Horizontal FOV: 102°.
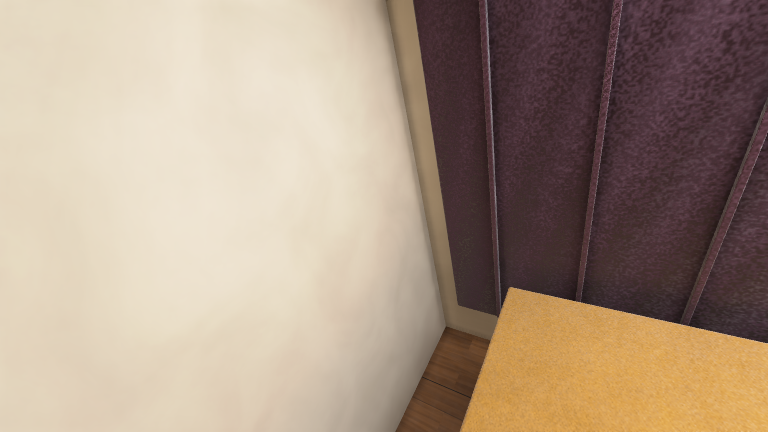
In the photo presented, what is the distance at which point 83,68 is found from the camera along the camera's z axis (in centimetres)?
53.3

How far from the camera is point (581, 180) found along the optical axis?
1.13 meters

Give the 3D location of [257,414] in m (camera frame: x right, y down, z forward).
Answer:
(-0.371, 0.582, 0.916)

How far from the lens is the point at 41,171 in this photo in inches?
19.89

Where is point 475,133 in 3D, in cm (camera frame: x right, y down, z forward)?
(36.3, -32.7, 123.8)

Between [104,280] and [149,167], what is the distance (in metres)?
0.23

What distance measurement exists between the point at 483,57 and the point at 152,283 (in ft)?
3.71

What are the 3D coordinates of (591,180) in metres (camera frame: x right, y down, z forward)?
(0.722, -0.123, 1.087)

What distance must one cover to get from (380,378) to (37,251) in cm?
134.2

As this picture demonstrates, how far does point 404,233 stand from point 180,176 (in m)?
1.04

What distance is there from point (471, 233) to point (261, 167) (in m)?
1.04

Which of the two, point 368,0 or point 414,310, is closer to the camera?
point 368,0

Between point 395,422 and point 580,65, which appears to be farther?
point 395,422

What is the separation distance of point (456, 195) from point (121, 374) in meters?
1.26

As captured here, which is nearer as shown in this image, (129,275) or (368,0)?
(129,275)

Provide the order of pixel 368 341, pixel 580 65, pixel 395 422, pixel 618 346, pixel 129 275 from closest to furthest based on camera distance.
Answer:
pixel 129 275, pixel 580 65, pixel 618 346, pixel 368 341, pixel 395 422

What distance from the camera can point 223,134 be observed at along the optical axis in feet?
2.44

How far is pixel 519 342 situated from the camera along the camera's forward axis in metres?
1.18

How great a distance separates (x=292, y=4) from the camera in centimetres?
86.5

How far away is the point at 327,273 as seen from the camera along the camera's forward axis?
110.4 cm

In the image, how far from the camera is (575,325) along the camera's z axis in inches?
46.78

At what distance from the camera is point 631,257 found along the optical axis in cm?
119.1

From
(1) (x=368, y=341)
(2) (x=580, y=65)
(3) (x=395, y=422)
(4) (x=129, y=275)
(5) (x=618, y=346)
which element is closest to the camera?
(4) (x=129, y=275)
